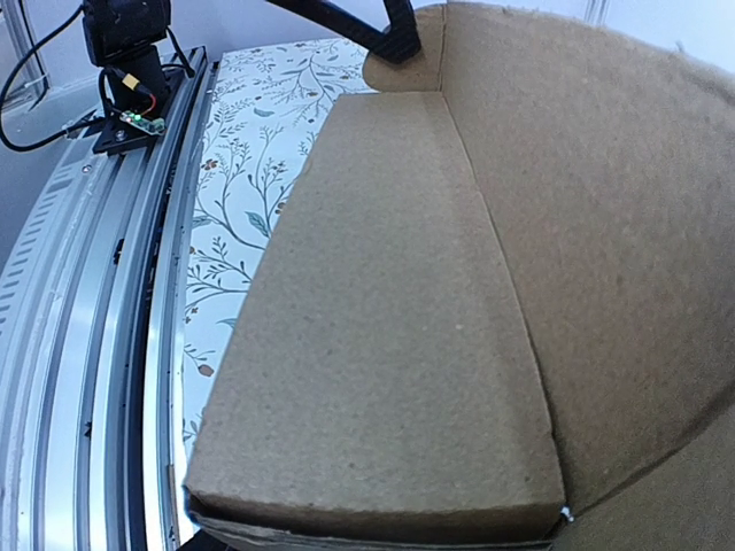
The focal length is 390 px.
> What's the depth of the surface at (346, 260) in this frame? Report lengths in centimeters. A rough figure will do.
The range from the camera to the surface at (346, 260) is 8 cm.
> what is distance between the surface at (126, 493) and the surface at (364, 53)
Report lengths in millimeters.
The straight-line distance between the surface at (126, 493) and the surface at (364, 53) is 522 mm.
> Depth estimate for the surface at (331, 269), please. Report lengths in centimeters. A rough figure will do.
The distance between the lens and the surface at (331, 269) is 8 cm.
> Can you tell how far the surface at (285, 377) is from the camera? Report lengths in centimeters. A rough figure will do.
The range from the camera to the surface at (285, 377) is 6 cm.
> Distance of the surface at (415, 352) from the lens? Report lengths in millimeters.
The z-distance from the camera to the surface at (415, 352) is 61 mm.
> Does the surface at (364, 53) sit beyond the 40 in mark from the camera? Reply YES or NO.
NO.
